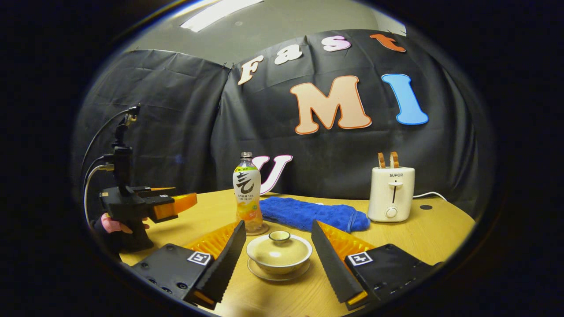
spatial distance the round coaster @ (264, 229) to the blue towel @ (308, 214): 13.7 cm
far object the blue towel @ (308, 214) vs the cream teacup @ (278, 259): the blue towel
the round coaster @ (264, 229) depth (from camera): 32.5 cm
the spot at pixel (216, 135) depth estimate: 97.8 cm
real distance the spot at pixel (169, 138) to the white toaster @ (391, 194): 126.5 cm
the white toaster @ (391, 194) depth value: 27.9 cm
